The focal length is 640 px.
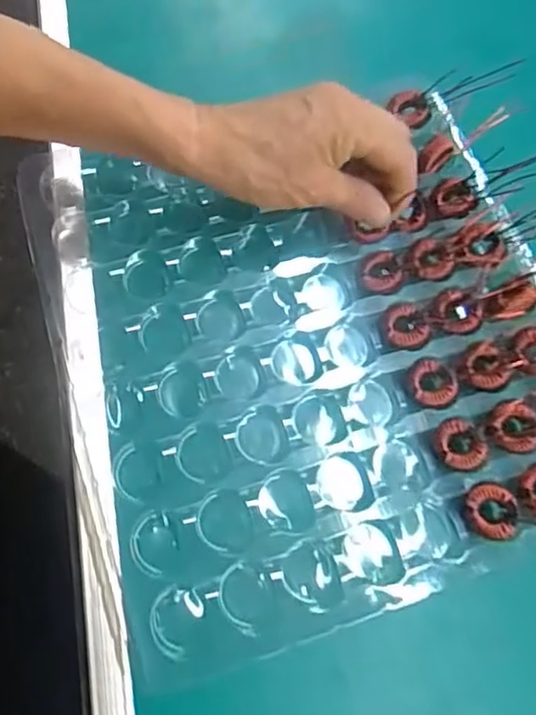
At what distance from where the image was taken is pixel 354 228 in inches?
15.67

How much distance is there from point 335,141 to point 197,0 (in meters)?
0.206

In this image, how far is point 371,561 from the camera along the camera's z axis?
369mm

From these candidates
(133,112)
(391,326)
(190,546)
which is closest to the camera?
(133,112)

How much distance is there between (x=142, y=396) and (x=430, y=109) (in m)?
0.268

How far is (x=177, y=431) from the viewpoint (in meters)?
0.343

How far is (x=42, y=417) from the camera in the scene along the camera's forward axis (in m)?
1.035

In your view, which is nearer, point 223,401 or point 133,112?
point 133,112

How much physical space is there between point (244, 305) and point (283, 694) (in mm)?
188

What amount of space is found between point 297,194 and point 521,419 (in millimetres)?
173

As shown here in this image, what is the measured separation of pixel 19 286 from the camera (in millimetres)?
1044

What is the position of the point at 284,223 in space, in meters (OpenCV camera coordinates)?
(0.009, -0.084, 0.390)

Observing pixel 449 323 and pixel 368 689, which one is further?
pixel 449 323

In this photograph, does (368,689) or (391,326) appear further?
(391,326)

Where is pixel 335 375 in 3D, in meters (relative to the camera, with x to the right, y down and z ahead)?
(0.034, 0.006, 0.374)

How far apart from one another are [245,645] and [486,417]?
17.5cm

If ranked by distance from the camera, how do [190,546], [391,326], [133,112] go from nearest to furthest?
[133,112] → [190,546] → [391,326]

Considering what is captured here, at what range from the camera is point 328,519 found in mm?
356

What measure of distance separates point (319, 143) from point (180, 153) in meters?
0.072

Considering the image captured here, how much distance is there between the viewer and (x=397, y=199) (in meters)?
0.366

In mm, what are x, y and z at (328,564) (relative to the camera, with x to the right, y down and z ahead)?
(25, 98, 356)

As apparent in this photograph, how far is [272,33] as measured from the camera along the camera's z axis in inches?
17.94

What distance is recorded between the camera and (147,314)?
35.4 centimetres
